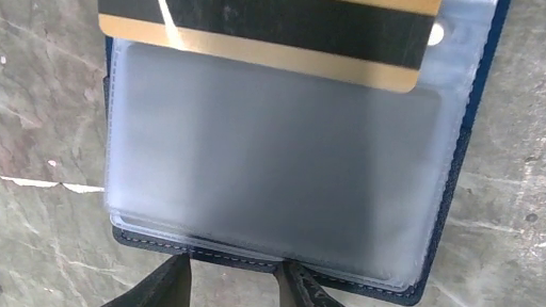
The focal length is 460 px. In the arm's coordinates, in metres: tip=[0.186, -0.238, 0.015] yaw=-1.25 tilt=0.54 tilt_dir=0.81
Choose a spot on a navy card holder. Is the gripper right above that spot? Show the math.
Navy card holder: at (273, 166)
Spot straight below the gripper: (234, 265)
Error right in the image ≈ 0.013 m
Error up in the image ≈ 0.036 m
Image right, in the arm's axes = (cos(yaw), sin(yaw)) = (cos(-1.25), sin(-1.25)) = (0.315, -0.949)
Image up, in the arm's axes = (-sin(yaw), cos(yaw)) = (0.949, 0.315)
Move = error right * image right + error up * image up = 0.013 * (0.315, -0.949) + 0.036 * (0.949, 0.315) = (0.038, -0.001) m
Goal = tip + move = (0.186, -0.238) + (0.038, -0.001) = (0.224, -0.239) m
Length of the move = sqrt(0.038^2 + (-0.001)^2) = 0.038 m
Lined up (within 0.02 m)? 0.038 >= 0.02, so no
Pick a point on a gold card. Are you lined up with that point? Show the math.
Gold card: at (273, 12)
Spot straight below the gripper: (234, 265)
Error right in the image ≈ 0.014 m
Error up in the image ≈ 0.076 m
Image right, in the arm's axes = (cos(yaw), sin(yaw)) = (cos(-1.25), sin(-1.25)) = (0.315, -0.949)
Image up, in the arm's axes = (-sin(yaw), cos(yaw)) = (0.949, 0.315)
Move = error right * image right + error up * image up = 0.014 * (0.315, -0.949) + 0.076 * (0.949, 0.315) = (0.077, 0.011) m
Goal = tip + move = (0.186, -0.238) + (0.077, 0.011) = (0.263, -0.227) m
Length of the move = sqrt(0.077^2 + 0.011^2) = 0.078 m
Lined up (within 0.02 m)? 0.078 >= 0.02, so no
